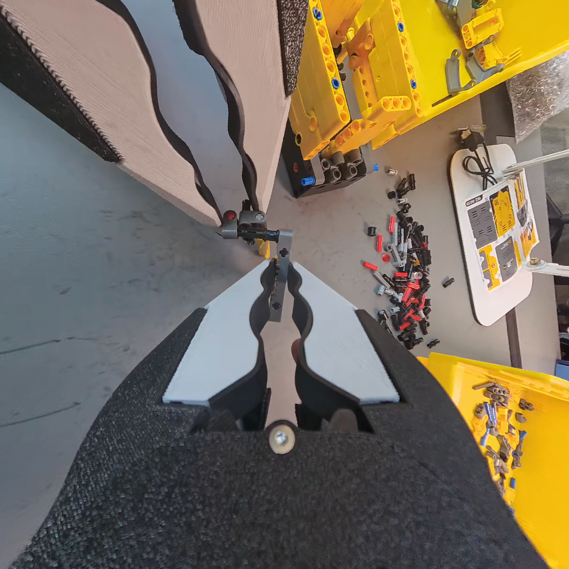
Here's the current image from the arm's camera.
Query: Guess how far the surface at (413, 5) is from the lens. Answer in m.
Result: 0.251 metres
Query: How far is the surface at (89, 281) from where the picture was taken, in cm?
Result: 13.6 centimetres
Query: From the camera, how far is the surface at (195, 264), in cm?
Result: 16.1 centimetres
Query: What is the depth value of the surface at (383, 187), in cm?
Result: 23.8 centimetres
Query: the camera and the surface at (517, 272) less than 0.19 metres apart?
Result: No
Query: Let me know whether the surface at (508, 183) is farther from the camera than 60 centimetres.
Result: No
